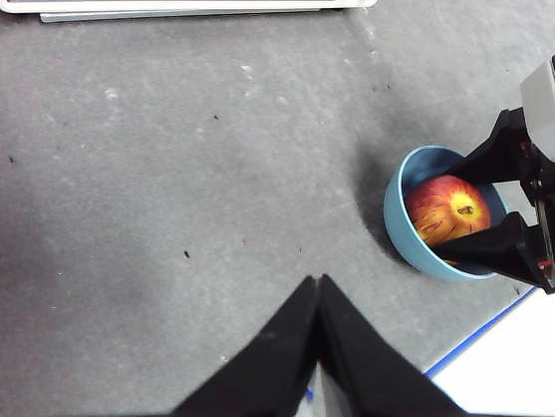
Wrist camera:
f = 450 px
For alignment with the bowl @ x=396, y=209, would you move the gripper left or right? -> right
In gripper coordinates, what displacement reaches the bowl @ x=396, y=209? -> right by 6.1 cm, then down by 7.8 cm, then forward by 22.2 cm
